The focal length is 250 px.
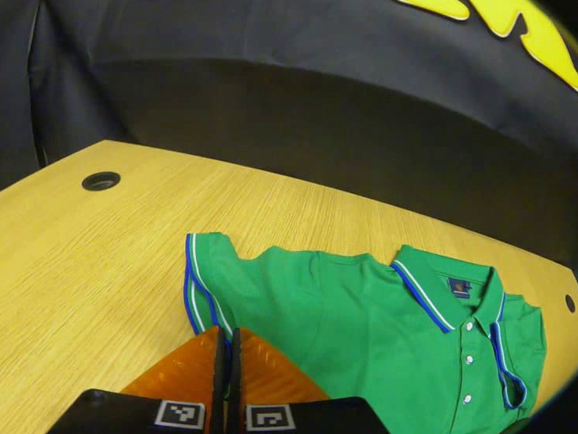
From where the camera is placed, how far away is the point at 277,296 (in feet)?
0.609

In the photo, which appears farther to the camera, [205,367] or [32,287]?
[32,287]

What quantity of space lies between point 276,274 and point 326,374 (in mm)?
104

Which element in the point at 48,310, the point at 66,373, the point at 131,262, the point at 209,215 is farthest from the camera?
the point at 209,215

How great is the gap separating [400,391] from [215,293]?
16.5cm

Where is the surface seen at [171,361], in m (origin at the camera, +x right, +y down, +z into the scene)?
(-0.046, 0.069, 0.079)

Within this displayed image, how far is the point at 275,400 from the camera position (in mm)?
63

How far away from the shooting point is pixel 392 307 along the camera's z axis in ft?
0.658

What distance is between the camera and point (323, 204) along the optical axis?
0.360m

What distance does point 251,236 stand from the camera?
0.273 metres

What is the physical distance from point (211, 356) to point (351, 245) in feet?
0.763

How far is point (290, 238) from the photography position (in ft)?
0.925

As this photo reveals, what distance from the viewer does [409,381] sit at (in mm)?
133

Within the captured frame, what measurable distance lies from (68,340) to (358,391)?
0.223 meters

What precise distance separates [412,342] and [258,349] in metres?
0.143

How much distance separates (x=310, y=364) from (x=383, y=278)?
0.130 m

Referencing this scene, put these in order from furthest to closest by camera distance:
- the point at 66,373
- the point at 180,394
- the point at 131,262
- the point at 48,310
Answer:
the point at 131,262 → the point at 48,310 → the point at 66,373 → the point at 180,394

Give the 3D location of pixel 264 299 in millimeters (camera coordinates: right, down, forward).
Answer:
(-17, 71, 181)

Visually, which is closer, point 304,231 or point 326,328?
point 326,328

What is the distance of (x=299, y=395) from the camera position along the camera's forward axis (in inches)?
2.67

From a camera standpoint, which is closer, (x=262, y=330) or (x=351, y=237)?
(x=262, y=330)

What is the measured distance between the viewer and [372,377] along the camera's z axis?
13.5 cm

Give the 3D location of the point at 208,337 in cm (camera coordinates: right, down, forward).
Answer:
(-3.9, 6.9, 10.8)
